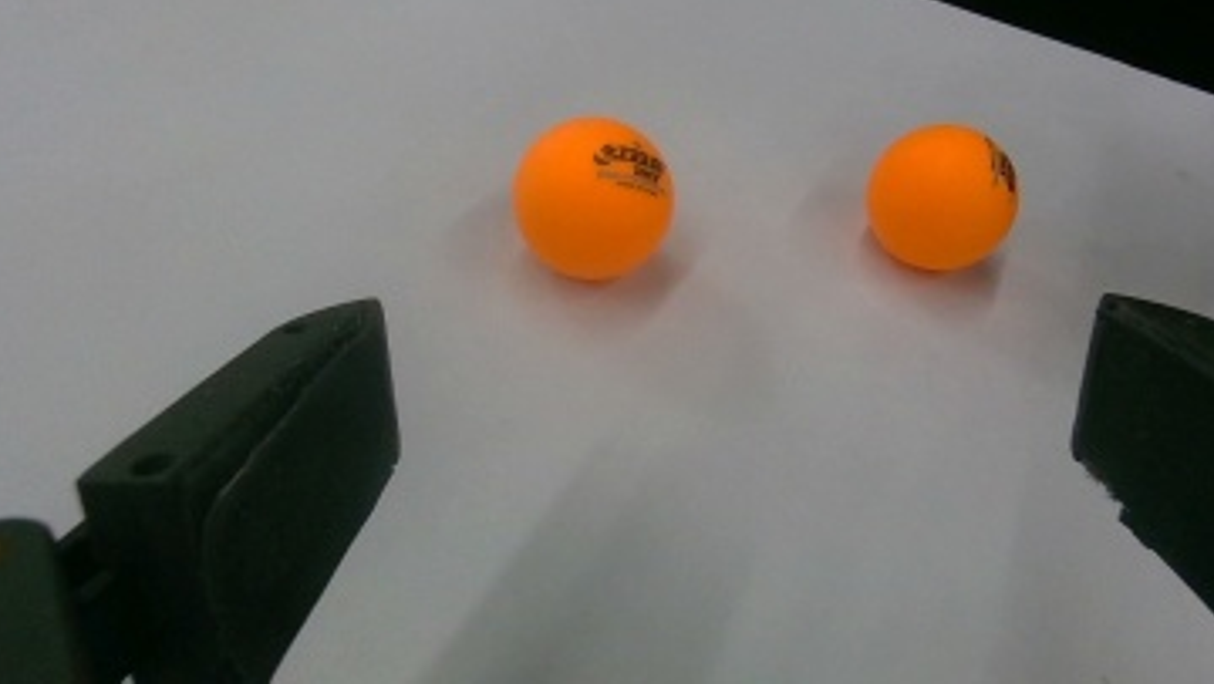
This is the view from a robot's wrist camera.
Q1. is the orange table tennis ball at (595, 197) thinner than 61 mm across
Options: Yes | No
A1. Yes

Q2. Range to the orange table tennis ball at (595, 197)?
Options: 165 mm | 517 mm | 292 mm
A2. 165 mm

